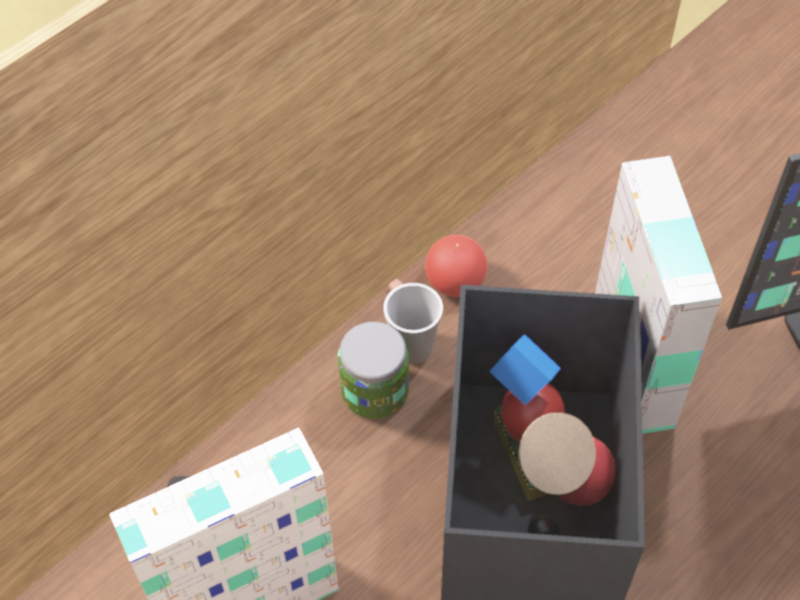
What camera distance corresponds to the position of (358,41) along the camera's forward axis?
74.65 inches

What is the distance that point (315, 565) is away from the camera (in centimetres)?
141.7

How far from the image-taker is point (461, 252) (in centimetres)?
167.7

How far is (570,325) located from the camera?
4.975ft

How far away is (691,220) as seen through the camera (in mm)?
1427

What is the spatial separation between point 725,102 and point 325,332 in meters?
0.862

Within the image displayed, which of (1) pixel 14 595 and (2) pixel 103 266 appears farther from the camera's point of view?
(1) pixel 14 595

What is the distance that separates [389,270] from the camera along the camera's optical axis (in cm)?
244.8

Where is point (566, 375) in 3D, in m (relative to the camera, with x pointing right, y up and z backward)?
(0.205, -0.093, -1.612)

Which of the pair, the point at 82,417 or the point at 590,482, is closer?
the point at 590,482

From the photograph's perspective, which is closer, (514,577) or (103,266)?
(514,577)

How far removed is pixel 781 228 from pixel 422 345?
0.473m

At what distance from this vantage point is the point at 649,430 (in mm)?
1612

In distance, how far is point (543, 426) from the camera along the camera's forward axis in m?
1.446

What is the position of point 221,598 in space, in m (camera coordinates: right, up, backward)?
(-0.186, -0.311, -1.365)

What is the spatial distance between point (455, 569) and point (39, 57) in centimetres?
72.0

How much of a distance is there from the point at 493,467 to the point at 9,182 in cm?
66.7
